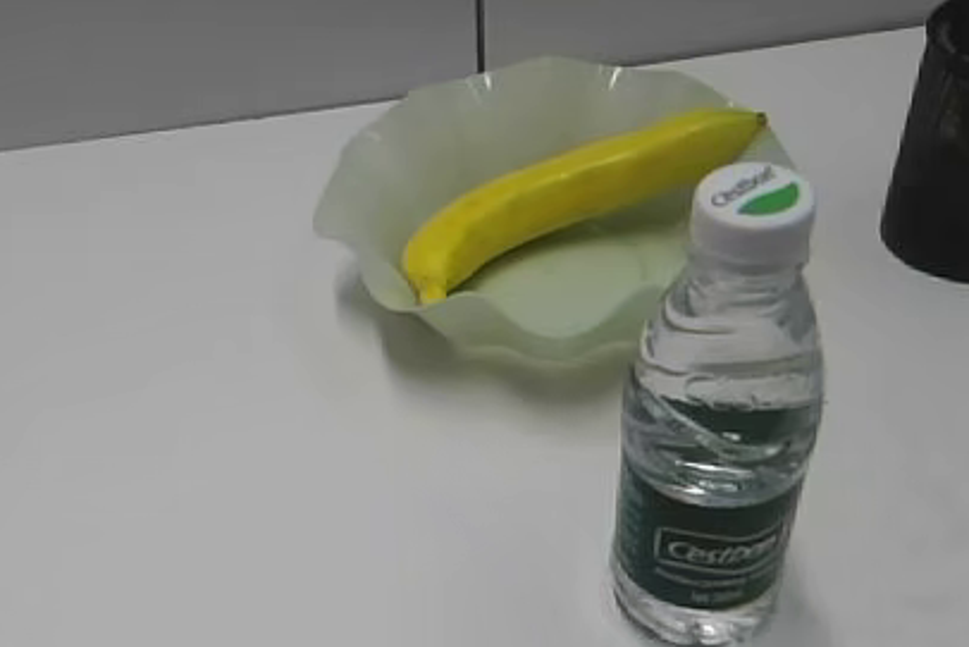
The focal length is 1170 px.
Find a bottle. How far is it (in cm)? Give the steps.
Location: (721, 392)
Endpoints: (626, 388), (816, 420)
Size in pixels = sqrt((816 - 626)**2 + (420 - 388)**2) = 193 px
Real size ~ 5.5 cm
Distance = focal length * real size / size in pixels = 1170 * 5.5 / 193 = 33.3 cm
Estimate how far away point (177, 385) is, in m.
0.541
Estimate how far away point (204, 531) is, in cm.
47.8
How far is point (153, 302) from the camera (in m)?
0.587
